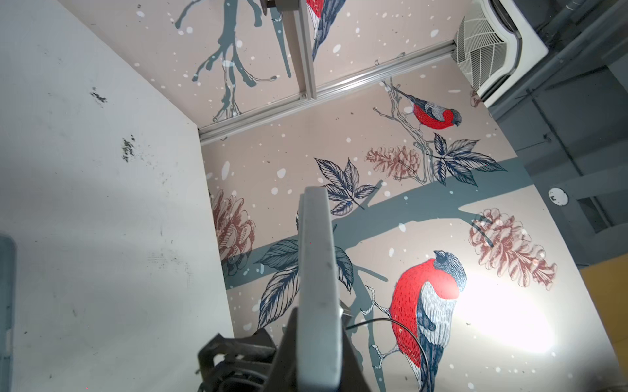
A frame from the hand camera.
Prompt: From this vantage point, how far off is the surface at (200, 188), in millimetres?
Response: around 658 mm

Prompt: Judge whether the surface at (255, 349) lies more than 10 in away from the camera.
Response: no

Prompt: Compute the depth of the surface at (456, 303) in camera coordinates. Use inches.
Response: around 23.8 in

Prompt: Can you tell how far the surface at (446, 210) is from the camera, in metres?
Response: around 0.654 m

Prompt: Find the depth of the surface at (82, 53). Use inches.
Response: around 15.4 in

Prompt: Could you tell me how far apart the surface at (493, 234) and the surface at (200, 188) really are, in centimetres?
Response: around 85.4 cm

